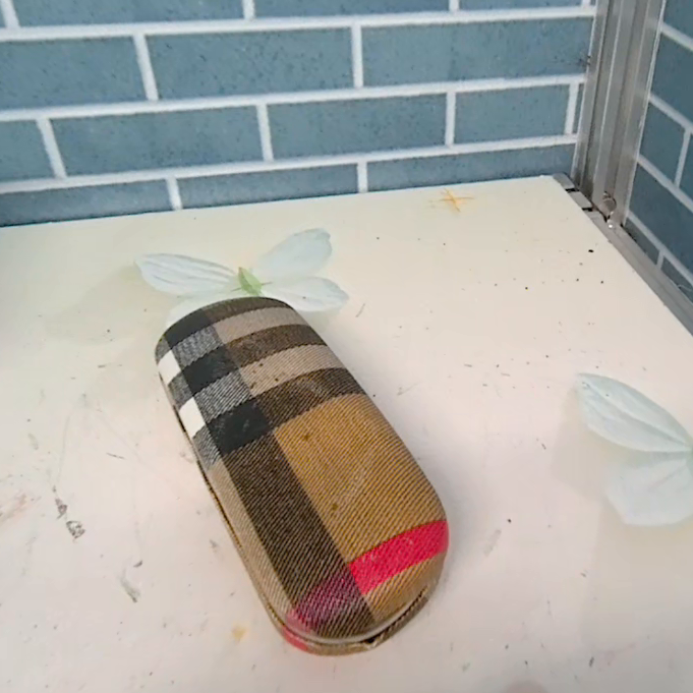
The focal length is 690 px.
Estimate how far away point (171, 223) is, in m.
0.41
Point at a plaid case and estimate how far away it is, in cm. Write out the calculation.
Pixel: (299, 462)
Opposite edges: (221, 509), (390, 425)
Size in pixels = sqrt((390 - 221)^2 + (509 - 425)^2) = 189 px
Real size ≈ 6.1 cm
Distance = focal length * real size / size in pixels = 690 * 6.1 / 189 = 22.3 cm
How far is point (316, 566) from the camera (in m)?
0.20
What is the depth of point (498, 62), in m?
0.45
